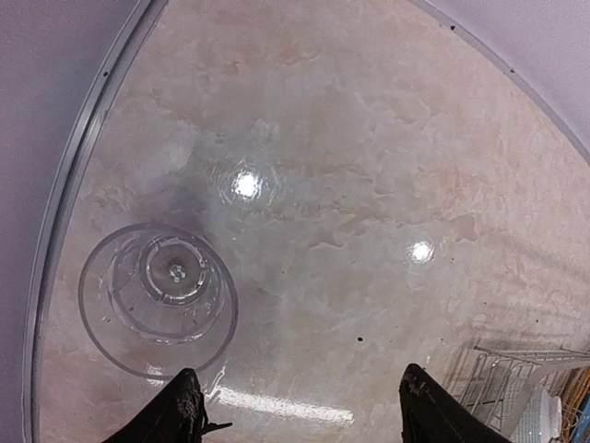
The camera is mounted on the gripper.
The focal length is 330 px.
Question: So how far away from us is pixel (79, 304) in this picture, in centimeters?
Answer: 21.4 cm.

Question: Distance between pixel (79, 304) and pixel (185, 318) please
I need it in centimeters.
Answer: 9.0 cm.

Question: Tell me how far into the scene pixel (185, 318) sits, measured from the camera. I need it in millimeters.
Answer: 236 mm.

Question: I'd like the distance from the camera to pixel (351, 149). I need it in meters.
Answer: 0.257 m.

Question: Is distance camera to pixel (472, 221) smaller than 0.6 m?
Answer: Yep.

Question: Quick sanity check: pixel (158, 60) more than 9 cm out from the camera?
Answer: Yep.

